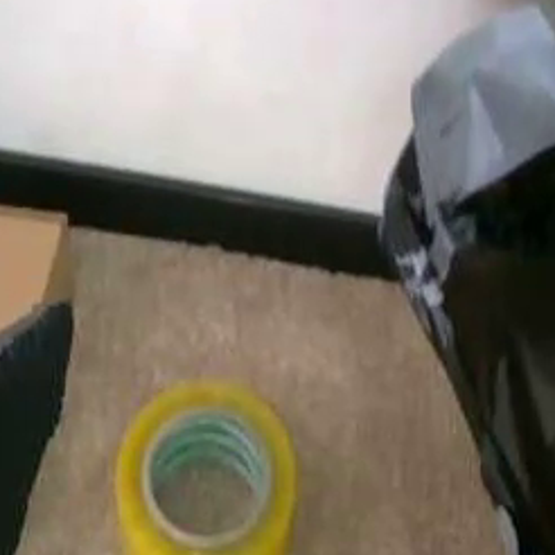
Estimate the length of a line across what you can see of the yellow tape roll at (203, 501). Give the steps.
True span ≈ 11.7 cm
Opposite edges: (118, 501), (294, 501)
Span in the image = 294 - 118 = 176 px
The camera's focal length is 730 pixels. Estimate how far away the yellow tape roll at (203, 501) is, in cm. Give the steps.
Depth = focal length · true span / span in the image = 730 · 11.7 / 176 = 48.5 cm
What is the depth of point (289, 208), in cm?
64.7
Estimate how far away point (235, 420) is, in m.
0.526
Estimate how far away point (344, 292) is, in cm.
66.8
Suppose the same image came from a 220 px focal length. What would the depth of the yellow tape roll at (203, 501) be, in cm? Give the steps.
Depth = focal length · true span / span in the image = 220 · 11.7 / 176 = 14.6 cm
